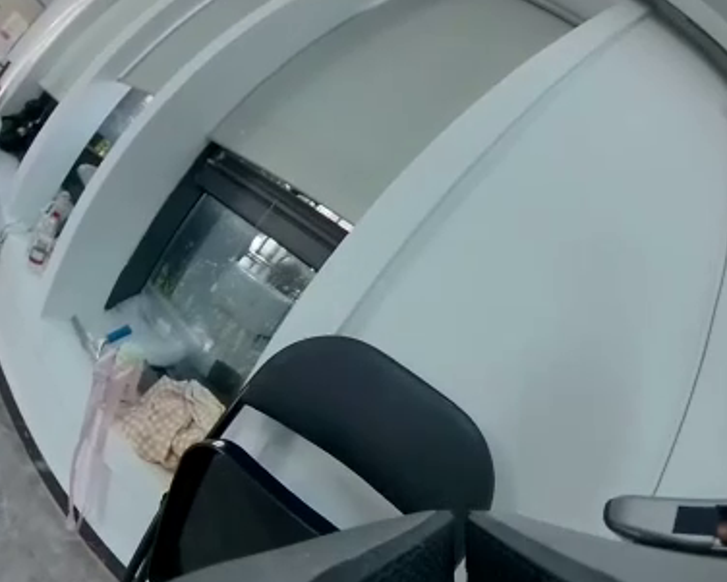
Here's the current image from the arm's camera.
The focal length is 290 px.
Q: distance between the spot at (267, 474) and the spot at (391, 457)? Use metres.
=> The distance is about 0.190 metres.
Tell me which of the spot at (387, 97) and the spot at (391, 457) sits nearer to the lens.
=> The spot at (391, 457) is the nearer one.
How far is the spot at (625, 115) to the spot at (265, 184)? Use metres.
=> approx 1.062 metres
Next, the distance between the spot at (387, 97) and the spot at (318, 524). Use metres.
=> Somewhere around 1.078 metres.
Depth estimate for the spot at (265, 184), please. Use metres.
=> 0.972 metres.
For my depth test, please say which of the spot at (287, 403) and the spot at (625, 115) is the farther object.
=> The spot at (625, 115) lies farther out.
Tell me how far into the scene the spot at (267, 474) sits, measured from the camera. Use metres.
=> Approximately 0.384 metres.
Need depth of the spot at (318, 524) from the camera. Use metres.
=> Looks like 0.326 metres.
